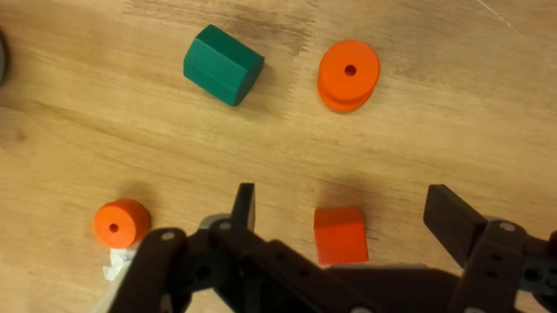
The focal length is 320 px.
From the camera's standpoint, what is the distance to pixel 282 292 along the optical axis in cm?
8.2

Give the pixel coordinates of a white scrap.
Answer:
(115, 263)

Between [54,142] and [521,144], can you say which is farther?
[54,142]

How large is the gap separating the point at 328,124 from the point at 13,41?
0.248 meters

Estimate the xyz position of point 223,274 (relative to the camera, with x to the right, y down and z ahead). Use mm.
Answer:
(-21, 43, 116)

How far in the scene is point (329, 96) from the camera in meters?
0.205

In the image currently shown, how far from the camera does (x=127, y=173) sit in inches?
10.03

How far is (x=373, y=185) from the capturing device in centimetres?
23.1

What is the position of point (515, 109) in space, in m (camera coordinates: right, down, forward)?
(0.154, -0.032, 0.208)

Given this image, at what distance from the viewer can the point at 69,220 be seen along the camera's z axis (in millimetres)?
271

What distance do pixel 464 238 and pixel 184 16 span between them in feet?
0.708

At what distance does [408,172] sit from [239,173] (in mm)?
123

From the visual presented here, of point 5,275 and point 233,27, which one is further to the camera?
point 5,275

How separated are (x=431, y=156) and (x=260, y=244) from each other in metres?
0.168

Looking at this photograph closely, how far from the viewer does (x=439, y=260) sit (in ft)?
0.773

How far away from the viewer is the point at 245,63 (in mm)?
191

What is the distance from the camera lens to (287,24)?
217mm
